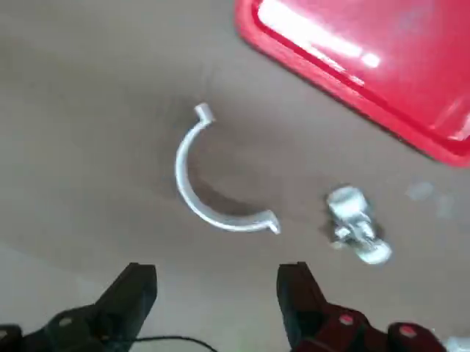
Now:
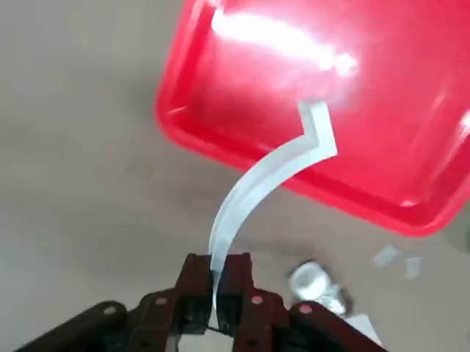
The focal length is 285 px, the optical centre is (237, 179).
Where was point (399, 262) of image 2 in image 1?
[433, 198]
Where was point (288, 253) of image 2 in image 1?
[329, 174]
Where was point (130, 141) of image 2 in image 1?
[201, 37]
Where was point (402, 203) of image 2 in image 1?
[448, 137]
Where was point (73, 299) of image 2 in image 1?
[113, 197]
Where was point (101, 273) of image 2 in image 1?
[146, 173]
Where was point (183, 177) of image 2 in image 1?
[245, 82]
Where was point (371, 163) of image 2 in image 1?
[427, 91]
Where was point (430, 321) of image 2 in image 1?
[449, 264]
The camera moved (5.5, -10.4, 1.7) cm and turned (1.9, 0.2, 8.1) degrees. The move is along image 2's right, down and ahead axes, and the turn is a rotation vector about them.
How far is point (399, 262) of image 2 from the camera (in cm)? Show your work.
Match in image 1: (433, 198)
Lens distortion: small
Corrected for the turn = (433, 198) rotated by (-1.9, -0.2, -8.1) degrees = (433, 180)
Disparity in y = 180 - 262 = -82 px
Pixels from centre = 180 - 179 = 1 px
Depth = (focal length * move down - pixels from centre * move ahead) / disparity = (285 * (-10.4) - 1 * 1.7) / (-82) = (-2964 - 1.7) / (-82) = -2965.7 / (-82) = 36.2 cm
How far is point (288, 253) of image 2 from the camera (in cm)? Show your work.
Match in image 1: (329, 174)
Lens distortion: small
Corrected for the turn = (329, 174) rotated by (-1.9, -0.2, -8.1) degrees = (327, 171)
Disparity in y = 171 - 253 = -82 px
Pixels from centre = 171 - 179 = -8 px
Depth = (focal length * move down - pixels from centre * move ahead) / disparity = (285 * (-10.4) - (-8) * 1.7) / (-82) = (-2964 - (-13.6)) / (-82) = -2950.4 / (-82) = 36.0 cm
